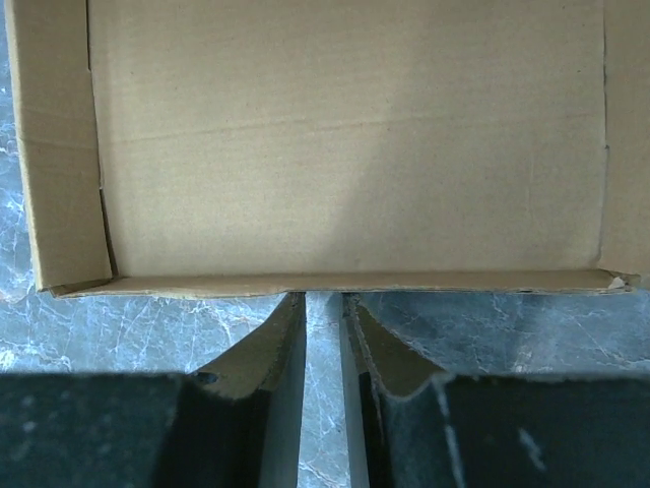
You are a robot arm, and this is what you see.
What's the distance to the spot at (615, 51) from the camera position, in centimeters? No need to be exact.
About 14 cm.
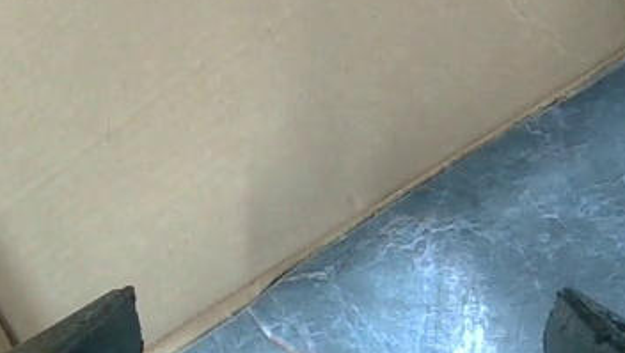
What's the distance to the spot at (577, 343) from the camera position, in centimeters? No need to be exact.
About 12 cm.
